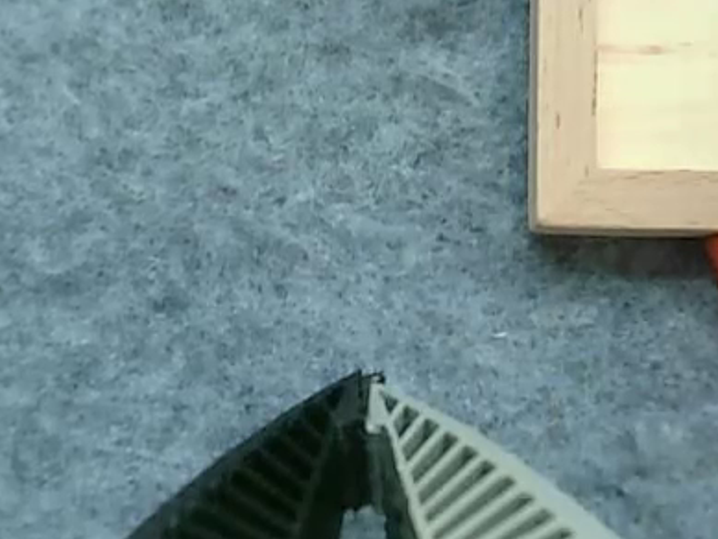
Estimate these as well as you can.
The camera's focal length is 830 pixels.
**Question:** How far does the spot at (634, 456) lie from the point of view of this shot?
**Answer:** I'd say 13.2 cm.

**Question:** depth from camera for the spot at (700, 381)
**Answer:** Somewhere near 13.2 cm.

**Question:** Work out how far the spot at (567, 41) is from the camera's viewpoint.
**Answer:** Around 13.1 cm.

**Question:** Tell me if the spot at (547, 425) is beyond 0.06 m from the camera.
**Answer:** Yes

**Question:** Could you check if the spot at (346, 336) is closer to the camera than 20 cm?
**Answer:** Yes

